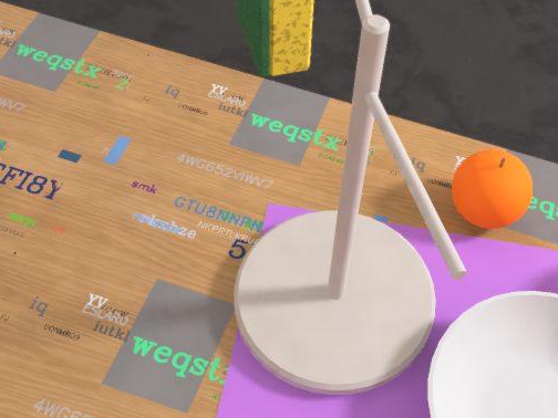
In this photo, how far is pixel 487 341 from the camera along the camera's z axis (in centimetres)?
53.1

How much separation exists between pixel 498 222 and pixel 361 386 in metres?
0.161

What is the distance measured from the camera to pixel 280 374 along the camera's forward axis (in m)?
0.520

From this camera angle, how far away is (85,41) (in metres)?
0.707

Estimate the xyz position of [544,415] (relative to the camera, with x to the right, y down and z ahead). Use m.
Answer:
(0.175, 0.137, 0.512)

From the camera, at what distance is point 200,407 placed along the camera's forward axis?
51.9 centimetres

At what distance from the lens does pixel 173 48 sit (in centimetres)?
180.2

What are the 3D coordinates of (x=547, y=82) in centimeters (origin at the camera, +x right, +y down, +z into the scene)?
(61.5, -29.1, 176.5)

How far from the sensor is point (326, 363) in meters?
0.521

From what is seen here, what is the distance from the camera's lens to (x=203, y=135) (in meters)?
0.649

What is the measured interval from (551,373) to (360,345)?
0.133 meters

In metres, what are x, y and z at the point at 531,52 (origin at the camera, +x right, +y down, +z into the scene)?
(0.597, -0.370, 1.819)

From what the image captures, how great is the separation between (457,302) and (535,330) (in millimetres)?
58

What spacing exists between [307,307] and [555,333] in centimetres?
17.2

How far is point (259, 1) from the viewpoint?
43.7cm

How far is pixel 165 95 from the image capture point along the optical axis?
673 mm

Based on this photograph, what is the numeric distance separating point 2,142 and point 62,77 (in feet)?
0.259
